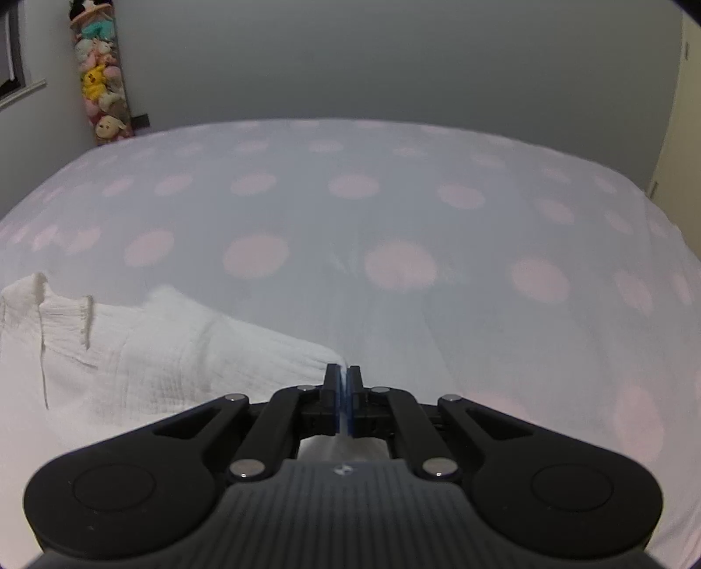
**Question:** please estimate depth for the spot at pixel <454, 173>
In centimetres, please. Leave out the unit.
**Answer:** 44.9

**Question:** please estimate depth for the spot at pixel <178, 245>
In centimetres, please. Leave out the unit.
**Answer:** 32.6

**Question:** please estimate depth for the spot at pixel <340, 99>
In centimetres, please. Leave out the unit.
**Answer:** 119.6

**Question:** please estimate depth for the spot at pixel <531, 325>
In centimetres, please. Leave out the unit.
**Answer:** 24.7

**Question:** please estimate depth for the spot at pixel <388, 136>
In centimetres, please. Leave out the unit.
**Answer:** 56.3

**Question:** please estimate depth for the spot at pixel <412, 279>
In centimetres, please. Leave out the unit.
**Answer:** 28.6

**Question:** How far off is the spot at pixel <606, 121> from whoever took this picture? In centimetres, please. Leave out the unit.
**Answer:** 94.1

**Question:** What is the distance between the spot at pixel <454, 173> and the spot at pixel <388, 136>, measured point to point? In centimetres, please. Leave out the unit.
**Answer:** 18.3

